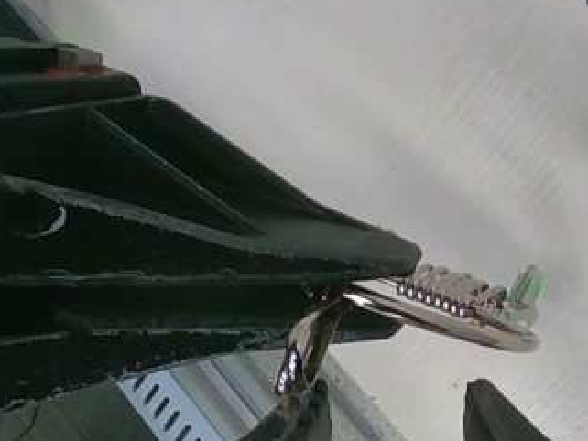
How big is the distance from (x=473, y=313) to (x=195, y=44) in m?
0.321

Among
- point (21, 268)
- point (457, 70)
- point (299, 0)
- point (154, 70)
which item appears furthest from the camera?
point (154, 70)

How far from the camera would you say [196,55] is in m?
0.445

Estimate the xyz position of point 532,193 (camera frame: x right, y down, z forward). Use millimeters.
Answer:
(113, -14, 331)

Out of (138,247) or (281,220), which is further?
(281,220)

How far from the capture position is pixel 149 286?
156mm

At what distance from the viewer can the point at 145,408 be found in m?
0.456

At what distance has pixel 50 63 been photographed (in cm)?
17.9

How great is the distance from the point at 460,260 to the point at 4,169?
0.802ft

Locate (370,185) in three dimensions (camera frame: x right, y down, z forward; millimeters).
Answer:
(41, -18, 378)

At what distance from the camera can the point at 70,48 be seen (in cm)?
18.1

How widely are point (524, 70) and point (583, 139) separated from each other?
0.045 meters

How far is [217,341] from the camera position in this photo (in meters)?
0.153

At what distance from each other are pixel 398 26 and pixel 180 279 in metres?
0.268

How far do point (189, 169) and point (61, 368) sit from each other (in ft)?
0.195

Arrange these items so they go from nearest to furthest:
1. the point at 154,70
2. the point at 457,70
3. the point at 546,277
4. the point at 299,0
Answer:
the point at 546,277
the point at 457,70
the point at 299,0
the point at 154,70

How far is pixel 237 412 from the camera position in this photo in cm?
41.7

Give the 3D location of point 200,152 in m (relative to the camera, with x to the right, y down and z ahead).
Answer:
(-0.022, -0.016, 0.181)

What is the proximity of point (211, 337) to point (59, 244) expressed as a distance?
0.119 ft

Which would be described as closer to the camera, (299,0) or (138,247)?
(138,247)

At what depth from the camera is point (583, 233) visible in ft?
1.038

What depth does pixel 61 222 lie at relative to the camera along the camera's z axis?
5.22 inches

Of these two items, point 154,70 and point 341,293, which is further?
point 154,70
